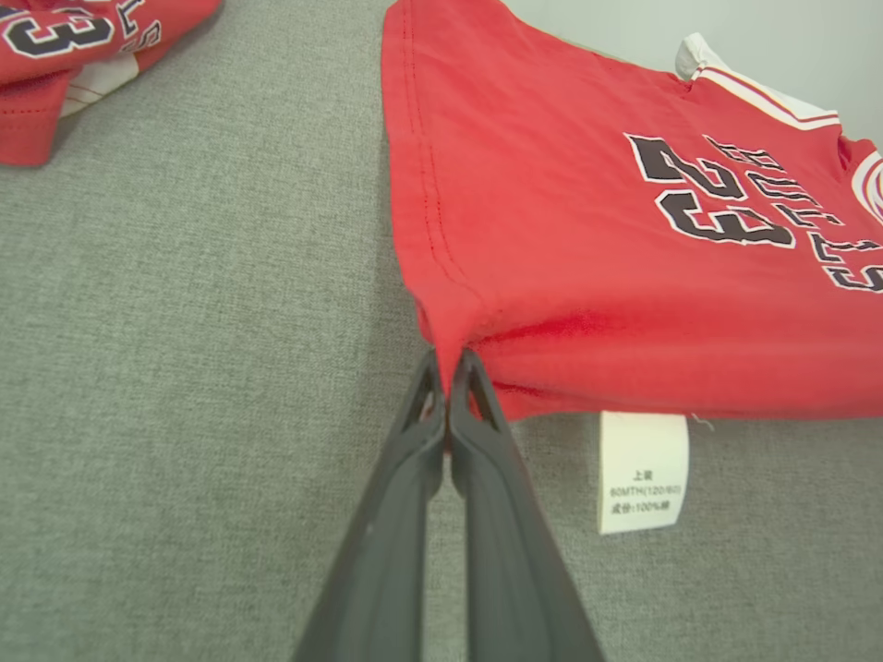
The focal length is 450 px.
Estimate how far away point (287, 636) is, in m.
0.12
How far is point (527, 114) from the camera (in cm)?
23.6
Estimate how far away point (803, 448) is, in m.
0.18
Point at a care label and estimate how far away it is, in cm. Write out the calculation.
Position in the image: (644, 472)
Edges: (642, 530), (645, 414)
Size in pixels = sqrt((645 - 642)^2 + (530 - 414)^2) = 116 px
Real size: about 3.0 cm
Distance from the camera = focal length * real size / size in pixels = 450 * 3.0 / 116 = 11.6 cm
